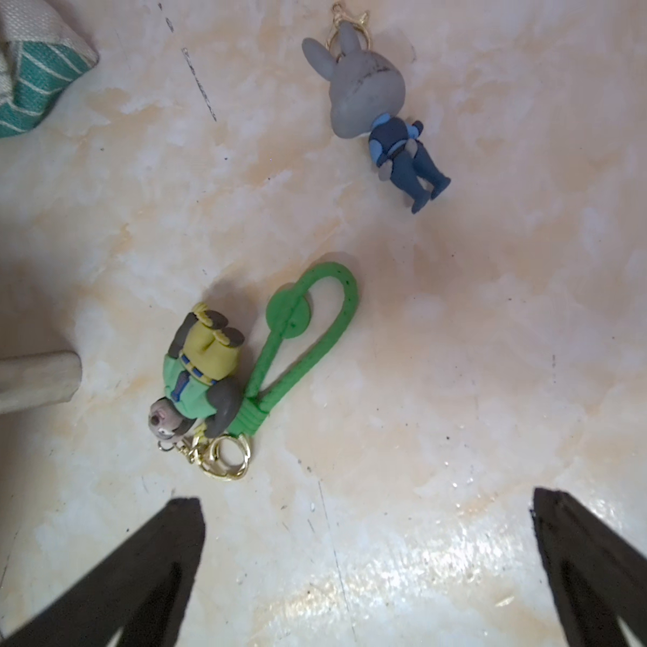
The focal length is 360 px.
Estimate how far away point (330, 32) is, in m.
0.176
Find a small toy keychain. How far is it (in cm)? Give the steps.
Location: (367, 84)
Edges: (332, 127), (404, 94)
Size in pixels = √((404 - 332)² + (127 - 94)²) = 79 px
True size ≈ 3.3 cm
Depth = focal length · true size / size in pixels = 360 · 3.3 / 79 = 15.0 cm
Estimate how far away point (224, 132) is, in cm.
18.8
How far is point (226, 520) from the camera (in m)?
0.185
